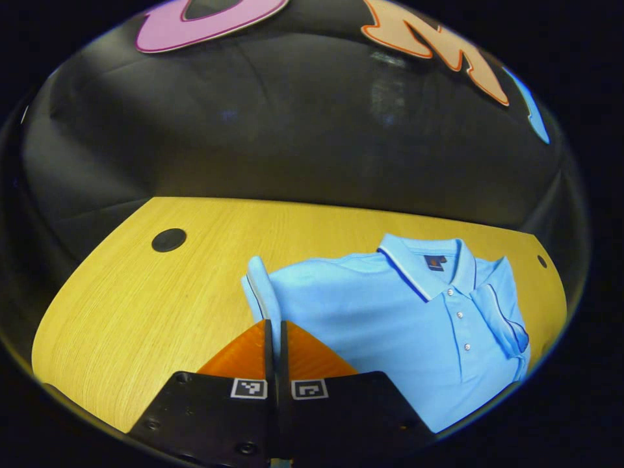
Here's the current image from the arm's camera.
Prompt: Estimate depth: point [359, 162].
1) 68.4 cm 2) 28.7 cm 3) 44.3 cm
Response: 2

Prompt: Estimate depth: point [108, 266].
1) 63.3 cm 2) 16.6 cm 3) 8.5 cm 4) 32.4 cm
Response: 2

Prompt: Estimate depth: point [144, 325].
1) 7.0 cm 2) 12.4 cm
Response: 2

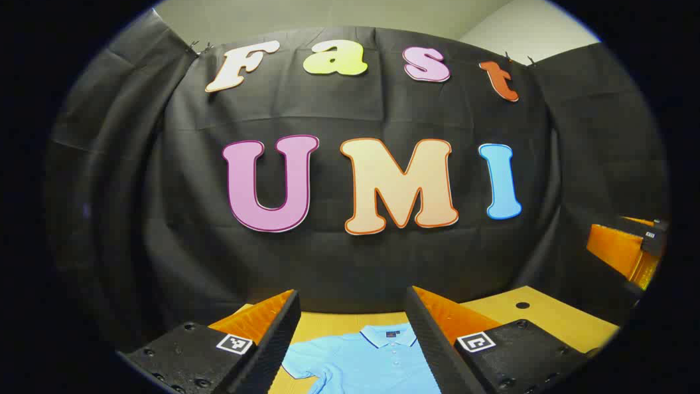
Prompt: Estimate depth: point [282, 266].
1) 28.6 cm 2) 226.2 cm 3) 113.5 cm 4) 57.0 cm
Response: 4

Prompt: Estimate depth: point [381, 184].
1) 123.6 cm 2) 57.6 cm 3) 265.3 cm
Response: 2

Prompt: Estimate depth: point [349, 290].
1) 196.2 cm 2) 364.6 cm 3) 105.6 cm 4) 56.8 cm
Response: 4

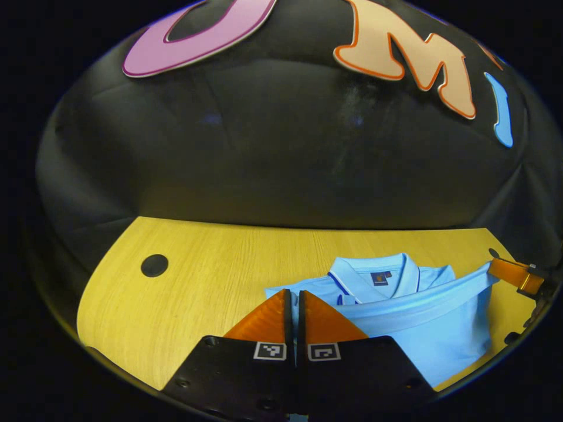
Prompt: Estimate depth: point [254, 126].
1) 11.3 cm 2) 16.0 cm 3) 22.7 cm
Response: 3

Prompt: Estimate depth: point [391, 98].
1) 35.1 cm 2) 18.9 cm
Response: 2

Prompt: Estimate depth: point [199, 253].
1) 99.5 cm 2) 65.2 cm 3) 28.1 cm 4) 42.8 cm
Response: 3

